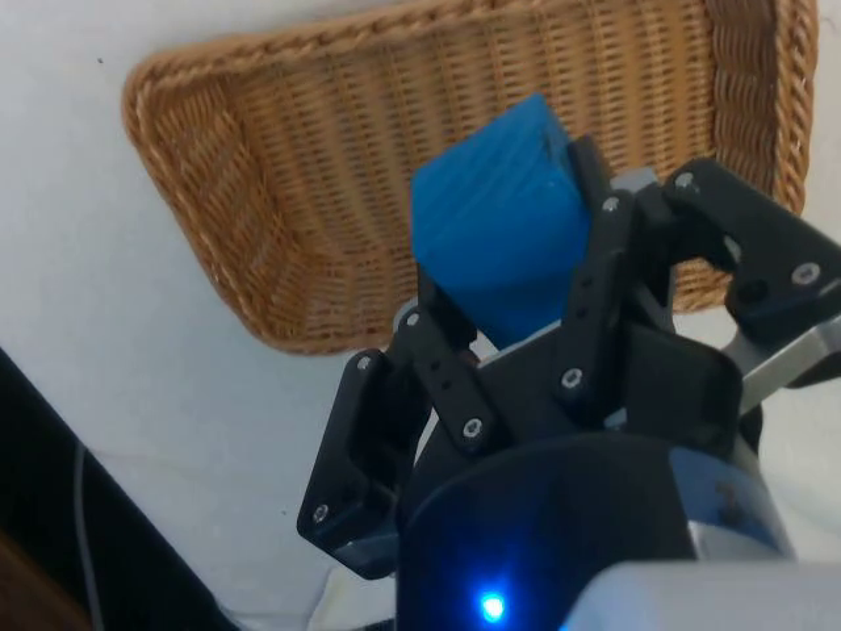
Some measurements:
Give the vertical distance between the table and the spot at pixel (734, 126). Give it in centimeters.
roughly 2.5 centimeters
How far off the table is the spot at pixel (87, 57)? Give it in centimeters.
roughly 0.0 centimeters
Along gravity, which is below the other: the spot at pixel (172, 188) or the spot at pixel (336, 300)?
the spot at pixel (336, 300)
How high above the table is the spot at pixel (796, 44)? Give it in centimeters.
roughly 6.1 centimeters
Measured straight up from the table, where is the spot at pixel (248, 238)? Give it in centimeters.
roughly 4.0 centimeters
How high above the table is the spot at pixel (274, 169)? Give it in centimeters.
roughly 1.7 centimeters
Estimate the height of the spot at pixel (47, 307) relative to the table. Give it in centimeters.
roughly 0.0 centimeters
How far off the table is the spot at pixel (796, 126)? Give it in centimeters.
roughly 6.0 centimeters
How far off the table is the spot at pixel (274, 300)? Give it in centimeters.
roughly 4.4 centimeters
